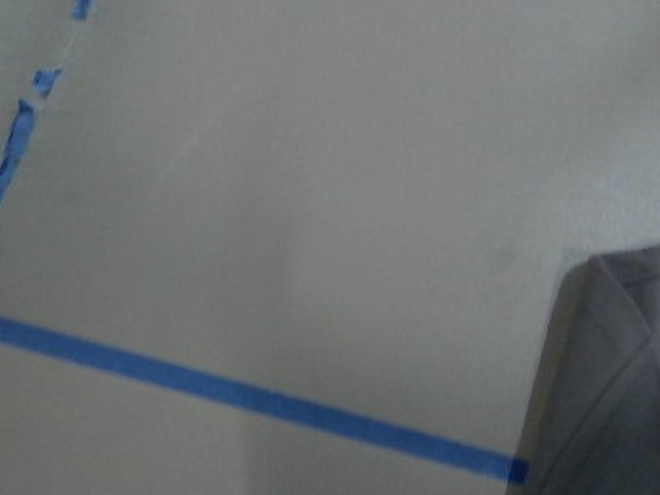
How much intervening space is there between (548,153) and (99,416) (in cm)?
23.0

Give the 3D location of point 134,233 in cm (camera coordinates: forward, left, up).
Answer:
(29.0, 8.4, 0.6)

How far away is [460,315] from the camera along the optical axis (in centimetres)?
29.0

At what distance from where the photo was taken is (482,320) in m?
0.290

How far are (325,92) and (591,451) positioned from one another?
197mm

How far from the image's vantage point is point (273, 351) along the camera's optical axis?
28.0 cm

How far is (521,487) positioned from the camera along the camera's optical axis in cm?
27.1

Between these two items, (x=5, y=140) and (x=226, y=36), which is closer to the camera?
(x=5, y=140)

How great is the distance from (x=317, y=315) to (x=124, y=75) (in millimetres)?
142

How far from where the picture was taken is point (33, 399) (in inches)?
10.57

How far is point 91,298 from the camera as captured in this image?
281 millimetres

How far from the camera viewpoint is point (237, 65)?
0.316 metres

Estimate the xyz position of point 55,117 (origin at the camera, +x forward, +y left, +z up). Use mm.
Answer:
(302, 122, 58)

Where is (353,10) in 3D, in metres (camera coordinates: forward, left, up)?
(0.329, -0.011, 0.117)

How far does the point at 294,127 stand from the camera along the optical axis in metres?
0.309

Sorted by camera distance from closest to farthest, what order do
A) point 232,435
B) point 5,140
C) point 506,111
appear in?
point 232,435 → point 5,140 → point 506,111

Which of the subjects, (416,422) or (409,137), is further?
(409,137)

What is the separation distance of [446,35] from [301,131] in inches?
3.56

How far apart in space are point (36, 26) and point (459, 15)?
202 millimetres

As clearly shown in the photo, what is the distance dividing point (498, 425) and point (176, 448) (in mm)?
131

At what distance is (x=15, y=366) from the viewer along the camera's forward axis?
0.271 metres

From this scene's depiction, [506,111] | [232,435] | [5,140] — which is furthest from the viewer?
[506,111]
